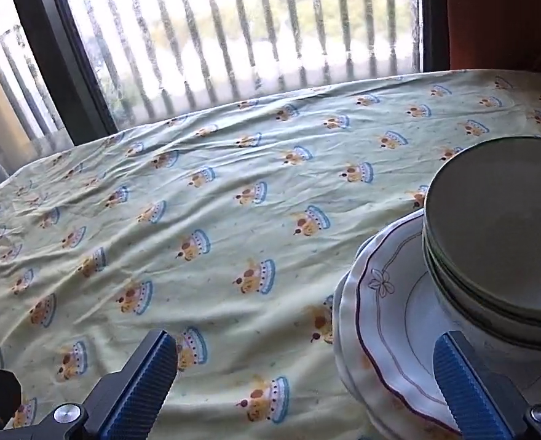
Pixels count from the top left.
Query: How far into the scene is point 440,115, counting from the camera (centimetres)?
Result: 46.4 centimetres.
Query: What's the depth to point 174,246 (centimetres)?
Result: 37.8 centimetres.
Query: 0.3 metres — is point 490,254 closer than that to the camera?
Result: Yes.
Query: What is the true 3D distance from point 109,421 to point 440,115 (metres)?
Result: 0.510 metres.
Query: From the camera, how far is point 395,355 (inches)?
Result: 8.0 inches.
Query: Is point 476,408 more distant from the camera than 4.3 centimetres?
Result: Yes.
